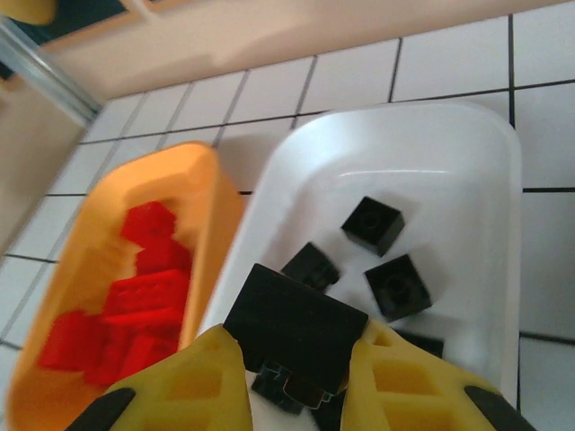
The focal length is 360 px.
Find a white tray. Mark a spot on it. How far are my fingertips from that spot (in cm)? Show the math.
Where the fingertips would meet: at (295, 350), depth ~ 9.3 cm
White tray: at (442, 162), depth ~ 24.6 cm
Forward = object depth - fingertip depth = 24.6 - 9.3 = 15.3 cm
Right of the fingertips ~ 10.6 cm
Down from the fingertips ~ -7.4 cm
Total distance = sqrt(forward**2 + right**2 + down**2) = sqrt(15.3**2 + 10.6**2 + (-7.4)**2) = 20.0 cm
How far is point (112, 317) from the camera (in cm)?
26.2
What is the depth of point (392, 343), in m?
0.079
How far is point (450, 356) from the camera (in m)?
0.210
